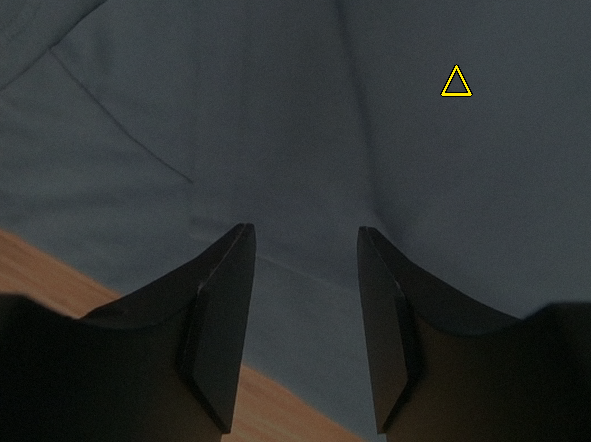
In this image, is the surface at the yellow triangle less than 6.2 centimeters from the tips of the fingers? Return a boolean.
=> False
